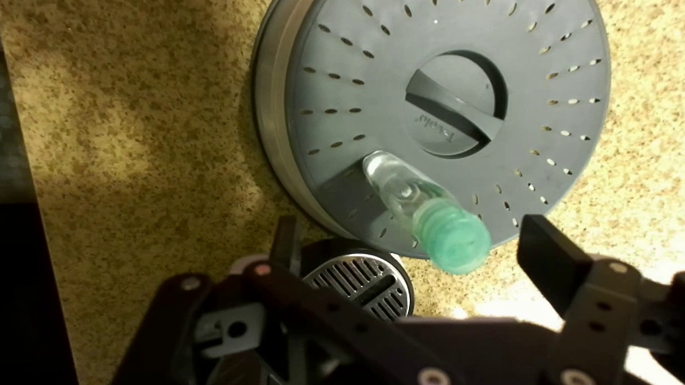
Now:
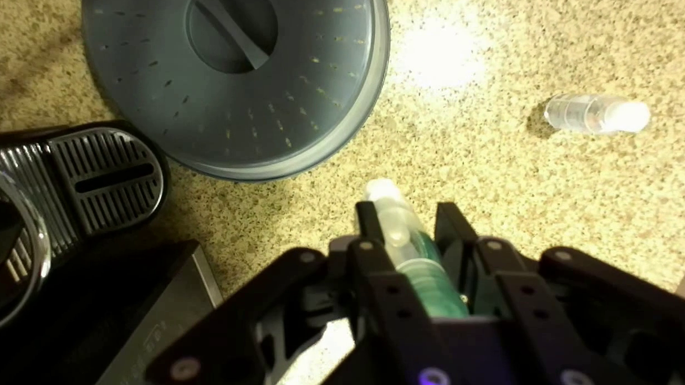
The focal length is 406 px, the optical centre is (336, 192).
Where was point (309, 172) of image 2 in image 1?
hidden
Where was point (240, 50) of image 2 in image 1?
[469, 127]
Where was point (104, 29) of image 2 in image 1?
[325, 167]
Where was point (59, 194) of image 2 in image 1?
hidden
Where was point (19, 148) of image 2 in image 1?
hidden
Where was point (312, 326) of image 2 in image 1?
on the gripper
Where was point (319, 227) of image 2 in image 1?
hidden
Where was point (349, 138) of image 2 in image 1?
hidden
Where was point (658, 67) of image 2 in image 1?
out of view
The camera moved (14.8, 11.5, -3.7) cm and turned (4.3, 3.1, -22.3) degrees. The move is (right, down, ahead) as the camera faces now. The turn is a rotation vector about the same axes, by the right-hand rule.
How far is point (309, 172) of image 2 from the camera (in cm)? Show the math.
Same point in image 1: hidden, so can't triangulate
Estimated depth: about 40.7 cm
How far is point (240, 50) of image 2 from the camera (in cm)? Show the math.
Same point in image 1: (469, 127)
Lens distortion: small
Without the rotation = (469, 127) rotated by (-4.3, -3.1, 22.3) degrees = (454, 208)
Parallax in x = 454 - 240 = 214 px
Pixels from centre = 454 - 336 = 118 px
Depth = (focal length * move right - pixels from centre * move ahead) / parallax = (406 * 14.8 - 118 * (-3.7)) / 214 = (6008.8 - (-436.6)) / 214 = 6445.4 / 214 = 30.1 cm
